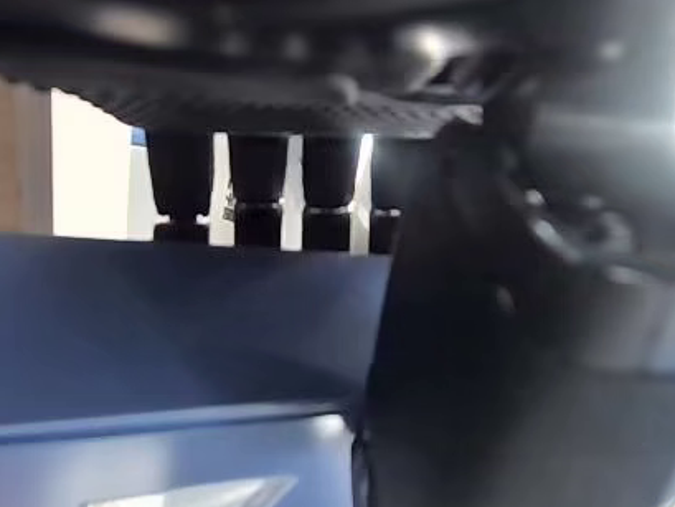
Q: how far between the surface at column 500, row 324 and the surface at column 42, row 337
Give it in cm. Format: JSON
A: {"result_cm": 6.8}
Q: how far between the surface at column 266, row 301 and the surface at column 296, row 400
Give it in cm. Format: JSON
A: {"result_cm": 1.9}
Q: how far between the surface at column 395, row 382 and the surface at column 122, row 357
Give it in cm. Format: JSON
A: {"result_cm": 4.3}
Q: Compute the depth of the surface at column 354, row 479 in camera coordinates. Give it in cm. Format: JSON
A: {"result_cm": 8.5}
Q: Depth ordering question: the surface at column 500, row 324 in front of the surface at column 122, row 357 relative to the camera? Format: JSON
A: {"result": true}
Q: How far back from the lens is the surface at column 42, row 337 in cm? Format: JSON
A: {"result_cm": 7.6}
